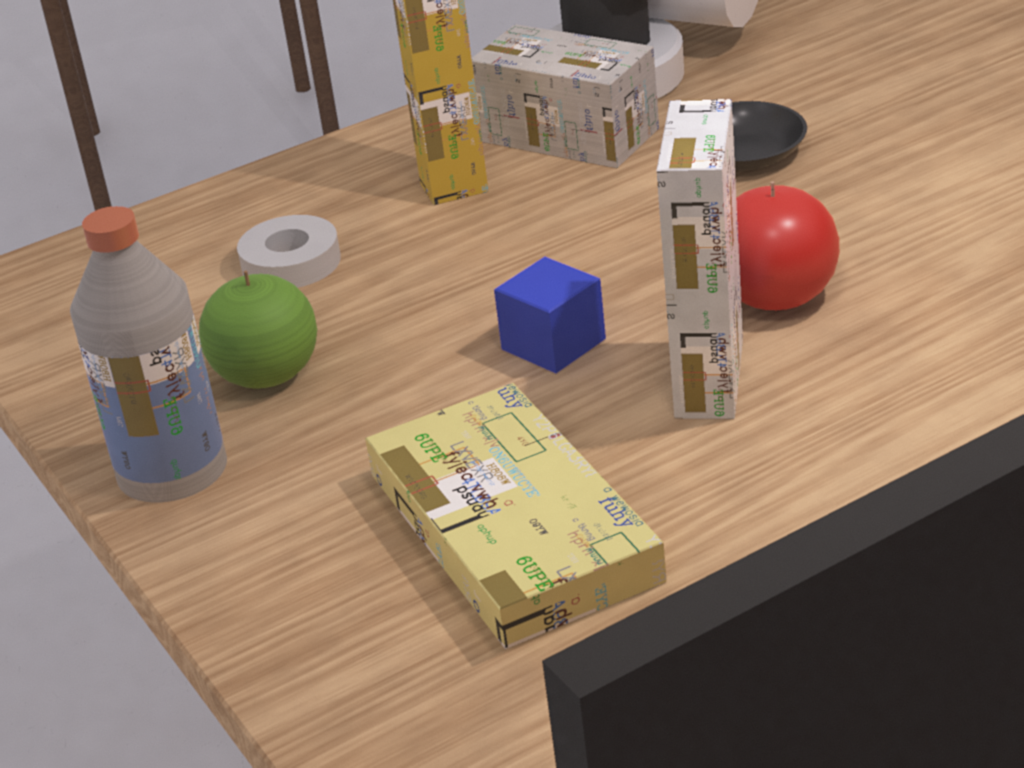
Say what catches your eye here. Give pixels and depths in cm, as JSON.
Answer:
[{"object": "bottle", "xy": [145, 365], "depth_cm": 113.8}]

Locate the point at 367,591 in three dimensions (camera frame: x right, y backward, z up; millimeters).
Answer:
(-81, -1105, -117)

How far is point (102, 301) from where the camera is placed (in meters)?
1.12

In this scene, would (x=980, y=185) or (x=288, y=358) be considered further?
(x=980, y=185)

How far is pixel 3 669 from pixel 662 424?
4.395 feet

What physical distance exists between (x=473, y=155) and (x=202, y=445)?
14.51 inches

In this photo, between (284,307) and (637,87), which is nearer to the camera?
(284,307)

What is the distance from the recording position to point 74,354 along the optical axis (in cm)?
134.3

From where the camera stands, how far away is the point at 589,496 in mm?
1106

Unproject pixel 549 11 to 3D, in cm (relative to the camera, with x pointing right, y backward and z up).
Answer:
(7.0, -367.7, 69.9)

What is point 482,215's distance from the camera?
1.44 meters

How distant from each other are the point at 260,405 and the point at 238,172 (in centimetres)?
32.7

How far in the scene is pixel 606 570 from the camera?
1058 mm

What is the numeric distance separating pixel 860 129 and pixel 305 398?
1.631ft

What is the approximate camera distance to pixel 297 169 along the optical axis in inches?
60.26

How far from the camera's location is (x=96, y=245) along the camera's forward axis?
111.4 centimetres

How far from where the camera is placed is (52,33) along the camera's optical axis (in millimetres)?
2938

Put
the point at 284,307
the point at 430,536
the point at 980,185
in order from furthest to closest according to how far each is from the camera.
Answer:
the point at 980,185, the point at 284,307, the point at 430,536
